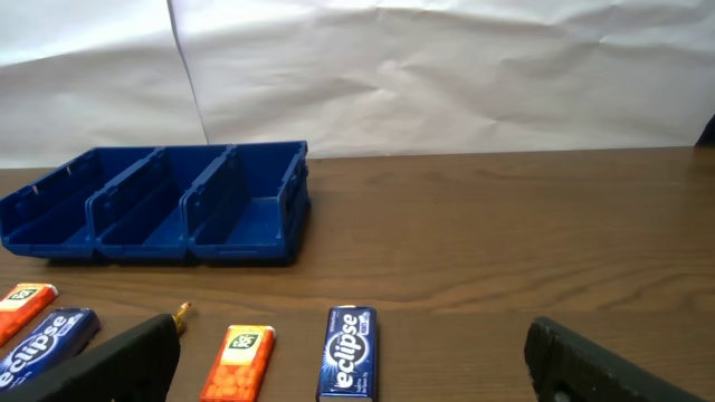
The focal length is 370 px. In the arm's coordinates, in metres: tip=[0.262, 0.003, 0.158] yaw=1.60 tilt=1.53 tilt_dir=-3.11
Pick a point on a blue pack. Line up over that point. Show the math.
Blue pack: pixel (349, 369)
Spot straight below the gripper: below the image
Error right in the image ≈ -0.016 m
Error up in the image ≈ 0.085 m
Image right, in the arm's axes = (cos(yaw), sin(yaw)) = (cos(1.60), sin(1.60)) = (-0.029, 1.000)
Image up, in the arm's axes = (-sin(yaw), cos(yaw)) = (-1.000, -0.029)
Move = error right × image right + error up × image up = -0.016 × (-0.029, 1.000) + 0.085 × (-1.000, -0.029) = (-0.085, -0.018) m
New position = tip + move = (0.262, 0.003) + (-0.085, -0.018) = (0.177, -0.015) m
Length of the move = √((-0.085)² + (-0.018)²) = 0.087 m
Lined up before the move (within 0.02 m)? 0.087 ≥ 0.02, so no
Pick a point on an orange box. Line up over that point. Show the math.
Orange box: pixel (235, 380)
Spot straight below the gripper: below the image
Error right in the image ≈ -0.096 m
Error up in the image ≈ 0.085 m
Image right, in the arm's axes = (cos(yaw), sin(yaw)) = (cos(1.60), sin(1.60)) = (-0.029, 1.000)
Image up, in the arm's axes = (-sin(yaw), cos(yaw)) = (-1.000, -0.029)
Move = error right × image right + error up × image up = -0.096 × (-0.029, 1.000) + 0.085 × (-1.000, -0.029) = (-0.082, -0.098) m
New position = tip + move = (0.262, 0.003) + (-0.082, -0.098) = (0.180, -0.095) m
Length of the move = √((-0.082)² + (-0.098)²) = 0.128 m
Lined up before the move (within 0.02 m)? 0.128 ≥ 0.02, so no
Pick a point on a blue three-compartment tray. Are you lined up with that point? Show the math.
Blue three-compartment tray: pixel (207, 202)
Spot straight below the gripper: below the image
Error right in the image ≈ -0.169 m
Error up in the image ≈ 0.261 m
Image right, in the arm's axes = (cos(yaw), sin(yaw)) = (cos(1.60), sin(1.60)) = (-0.029, 1.000)
Image up, in the arm's axes = (-sin(yaw), cos(yaw)) = (-1.000, -0.029)
Move = error right × image right + error up × image up = -0.169 × (-0.029, 1.000) + 0.261 × (-1.000, -0.029) = (-0.256, -0.177) m
New position = tip + move = (0.262, 0.003) + (-0.256, -0.177) = (0.006, -0.174) m
Length of the move = √((-0.256)² + (-0.177)²) = 0.311 m
Lined up (within 0.02 m)? 0.311 ≥ 0.02, so no
